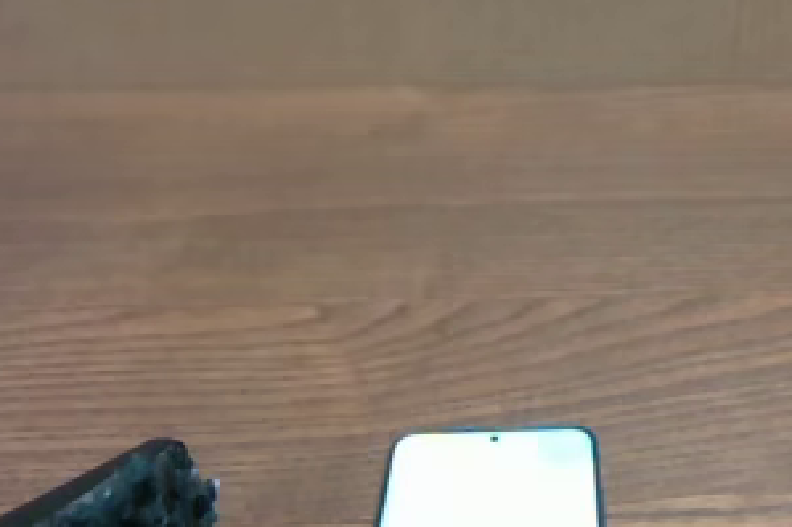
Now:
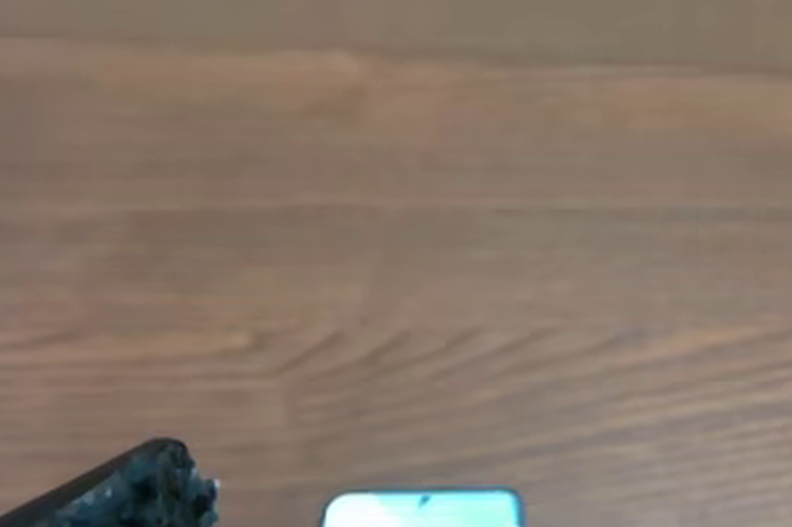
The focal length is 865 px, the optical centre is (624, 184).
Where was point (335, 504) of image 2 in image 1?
[402, 443]
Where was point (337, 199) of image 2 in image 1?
[401, 199]
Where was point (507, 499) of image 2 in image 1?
[581, 435]
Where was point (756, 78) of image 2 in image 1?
out of view
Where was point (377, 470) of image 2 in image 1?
[444, 418]
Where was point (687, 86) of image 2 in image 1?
[741, 99]
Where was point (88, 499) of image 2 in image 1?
on the gripper
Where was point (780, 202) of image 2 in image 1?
out of view
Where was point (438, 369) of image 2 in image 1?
[505, 332]
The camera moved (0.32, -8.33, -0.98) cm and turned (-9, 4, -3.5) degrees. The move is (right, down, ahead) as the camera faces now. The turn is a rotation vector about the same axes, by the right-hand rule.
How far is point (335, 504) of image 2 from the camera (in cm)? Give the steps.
In image 1: (402, 443)
Lens distortion: small
Corrected for the turn = (402, 443) rotated by (9, -4, 3.5) degrees = (333, 289)
Shift in y = 289 - 504 = -215 px
Pixels from centre = 289 - 184 = 105 px
Depth = (focal length × move down - pixels from centre × move ahead) / shift = (865 × (-8.33) - 105 × (-0.98)) / (-215) = (-7205.45 - (-102.9)) / (-215) = -7102.55 / (-215) = 33.0 cm
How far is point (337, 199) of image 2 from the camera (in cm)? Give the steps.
In image 1: (401, 199)
Lens distortion: small
Corrected for the turn = (401, 199) rotated by (9, -4, 3.5) degrees = (336, 45)
Shift in y = 45 - 199 = -154 px
Pixels from centre = 45 - 184 = -139 px
Depth = (focal length × move down - pixels from centre × move ahead) / shift = (865 × (-8.33) - (-139) × (-0.98)) / (-154) = (-7205.45 - 136.22) / (-154) = -7341.67 / (-154) = 47.7 cm
